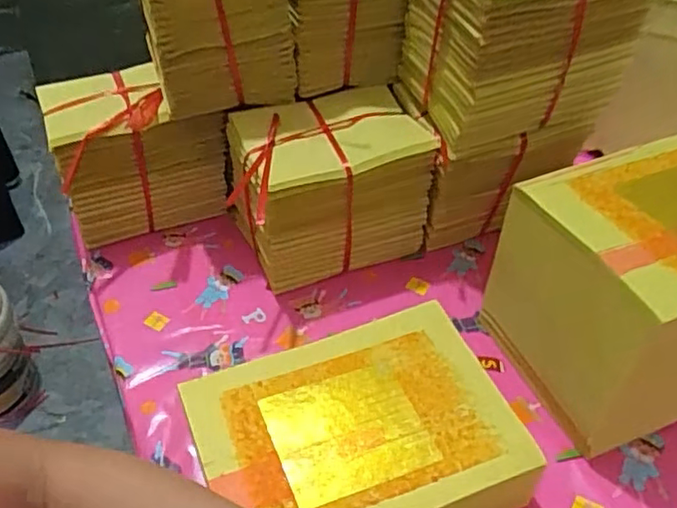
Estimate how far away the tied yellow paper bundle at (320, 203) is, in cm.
61.0
